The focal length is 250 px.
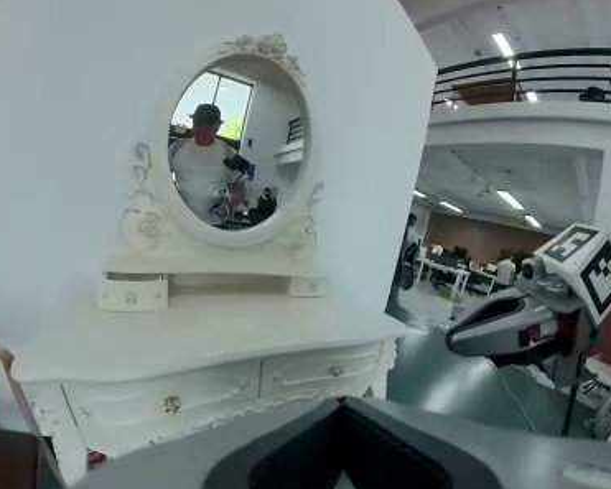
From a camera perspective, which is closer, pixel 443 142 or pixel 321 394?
pixel 321 394

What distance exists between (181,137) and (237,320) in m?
0.594

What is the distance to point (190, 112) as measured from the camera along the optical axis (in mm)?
743

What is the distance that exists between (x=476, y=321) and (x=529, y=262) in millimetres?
90

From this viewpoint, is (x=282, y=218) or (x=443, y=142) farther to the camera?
(x=443, y=142)

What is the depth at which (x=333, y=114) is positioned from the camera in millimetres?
942

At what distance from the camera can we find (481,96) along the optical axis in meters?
2.855

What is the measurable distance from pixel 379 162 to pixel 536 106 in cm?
279.7

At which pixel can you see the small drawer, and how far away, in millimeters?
[132,292], 559 millimeters

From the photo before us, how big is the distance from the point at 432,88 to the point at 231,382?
168.6cm

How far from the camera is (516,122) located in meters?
2.403

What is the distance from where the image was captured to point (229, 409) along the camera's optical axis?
49.6 centimetres

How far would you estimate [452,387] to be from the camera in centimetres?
170.1

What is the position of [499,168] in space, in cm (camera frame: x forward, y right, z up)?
(344.2, 318.8, 138.7)

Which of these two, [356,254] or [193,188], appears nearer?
[193,188]

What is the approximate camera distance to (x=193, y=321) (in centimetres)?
58.2

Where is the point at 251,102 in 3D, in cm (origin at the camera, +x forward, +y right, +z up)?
(83.6, -19.5, 50.1)

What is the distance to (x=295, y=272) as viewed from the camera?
35.03 inches
